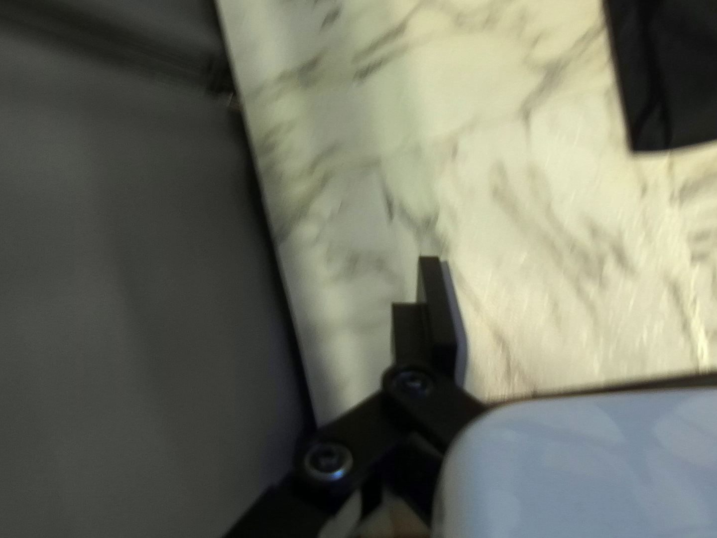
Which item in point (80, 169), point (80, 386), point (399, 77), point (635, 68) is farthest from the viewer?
point (399, 77)

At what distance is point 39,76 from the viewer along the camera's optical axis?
0.452 meters

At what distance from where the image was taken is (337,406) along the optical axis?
0.700 metres

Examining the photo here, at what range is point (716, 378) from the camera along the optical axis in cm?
55.6

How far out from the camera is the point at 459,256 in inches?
24.81

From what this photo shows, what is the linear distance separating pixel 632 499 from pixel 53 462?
427 millimetres

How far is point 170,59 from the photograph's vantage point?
1.986 feet

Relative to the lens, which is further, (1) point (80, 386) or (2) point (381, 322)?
(2) point (381, 322)

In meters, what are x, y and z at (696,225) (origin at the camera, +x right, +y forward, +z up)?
(0.349, 0.548, 0.045)

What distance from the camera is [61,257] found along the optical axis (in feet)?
1.422

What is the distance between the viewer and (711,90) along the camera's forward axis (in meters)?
0.524

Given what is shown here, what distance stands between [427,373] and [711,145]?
571mm

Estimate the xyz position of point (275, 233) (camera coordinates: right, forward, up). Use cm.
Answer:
(-10.8, 70.3, 4.6)

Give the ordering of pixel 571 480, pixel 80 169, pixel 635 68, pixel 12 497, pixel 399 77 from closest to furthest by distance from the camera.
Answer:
pixel 571 480
pixel 12 497
pixel 80 169
pixel 635 68
pixel 399 77

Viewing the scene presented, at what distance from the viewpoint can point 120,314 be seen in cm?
47.5

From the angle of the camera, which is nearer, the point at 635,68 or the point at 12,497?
the point at 12,497

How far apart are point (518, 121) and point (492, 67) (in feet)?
0.218

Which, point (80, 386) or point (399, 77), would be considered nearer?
point (80, 386)

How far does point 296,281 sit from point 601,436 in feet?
2.101

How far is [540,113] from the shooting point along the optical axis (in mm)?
586

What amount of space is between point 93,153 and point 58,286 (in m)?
0.131

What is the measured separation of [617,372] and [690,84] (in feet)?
1.005

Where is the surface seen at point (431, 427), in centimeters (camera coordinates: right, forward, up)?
(1.3, 9.1, -2.7)
